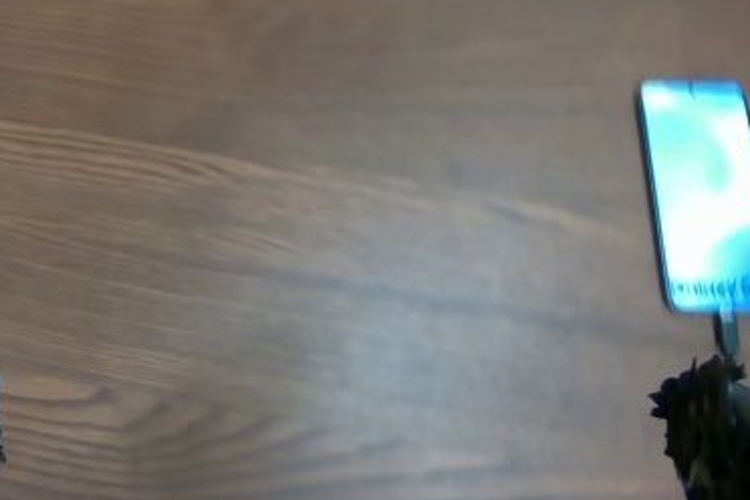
Which way, and how far, should the hand shift sideways to be centered on the phone at 722,271?
A) 10 inches left
B) 10 inches right
B)
how far forward must the claw go to be level with the phone at 722,271
A) 25 inches
B) 11 inches
B)
